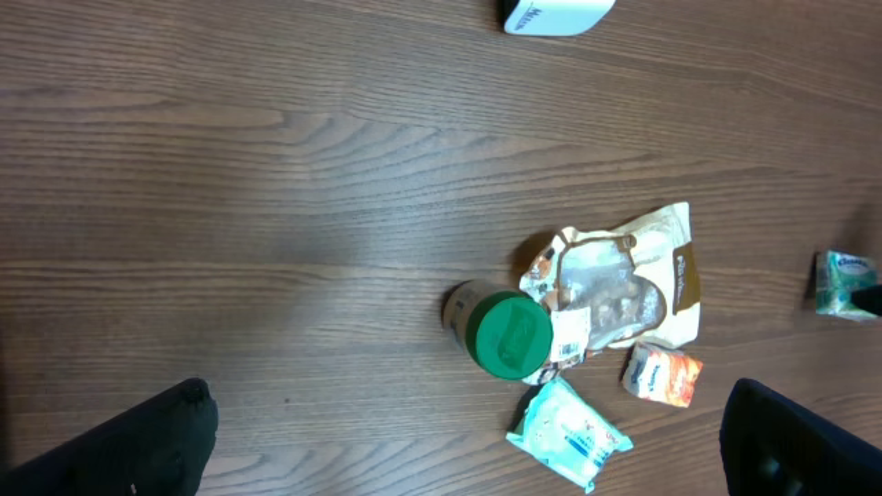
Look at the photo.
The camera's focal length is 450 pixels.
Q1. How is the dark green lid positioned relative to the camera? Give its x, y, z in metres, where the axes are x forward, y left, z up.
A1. (0.338, -0.050, -0.063)

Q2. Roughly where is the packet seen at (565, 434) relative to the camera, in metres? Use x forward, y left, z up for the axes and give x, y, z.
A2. (0.435, -0.119, -0.181)

